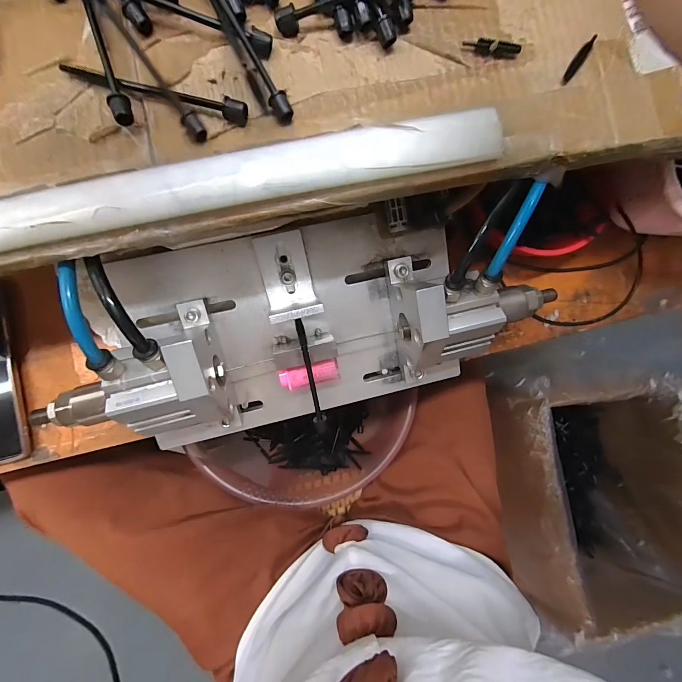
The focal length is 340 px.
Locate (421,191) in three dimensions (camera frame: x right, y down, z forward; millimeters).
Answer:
(49, -91, 207)

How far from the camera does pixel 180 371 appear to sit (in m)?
0.214

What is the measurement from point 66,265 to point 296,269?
0.144 metres

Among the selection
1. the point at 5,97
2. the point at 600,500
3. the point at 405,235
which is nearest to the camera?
the point at 5,97

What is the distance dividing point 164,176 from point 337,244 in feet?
0.449

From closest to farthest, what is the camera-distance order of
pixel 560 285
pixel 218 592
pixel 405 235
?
pixel 405 235 < pixel 560 285 < pixel 218 592

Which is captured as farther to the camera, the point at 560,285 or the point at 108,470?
the point at 108,470

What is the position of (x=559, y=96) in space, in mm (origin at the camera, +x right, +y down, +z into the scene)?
(129, -144, 202)

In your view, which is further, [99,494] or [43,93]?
[99,494]

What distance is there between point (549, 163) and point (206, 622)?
53.2 centimetres

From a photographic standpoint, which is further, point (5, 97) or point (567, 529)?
point (567, 529)

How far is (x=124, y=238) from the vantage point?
0.608 feet

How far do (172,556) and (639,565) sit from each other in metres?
0.962

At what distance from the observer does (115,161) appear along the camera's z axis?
186 millimetres

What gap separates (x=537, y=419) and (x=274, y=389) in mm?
531

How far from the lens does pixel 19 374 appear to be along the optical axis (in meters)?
0.304

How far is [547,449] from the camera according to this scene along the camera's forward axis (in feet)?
1.986

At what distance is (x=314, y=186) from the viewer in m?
0.182

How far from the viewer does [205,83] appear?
0.636 feet

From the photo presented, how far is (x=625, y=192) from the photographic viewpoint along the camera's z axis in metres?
0.327

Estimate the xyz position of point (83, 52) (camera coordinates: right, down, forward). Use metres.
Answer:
(-0.144, -0.162, 0.191)

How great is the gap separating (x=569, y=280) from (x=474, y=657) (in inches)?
13.09

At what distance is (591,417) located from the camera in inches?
33.75
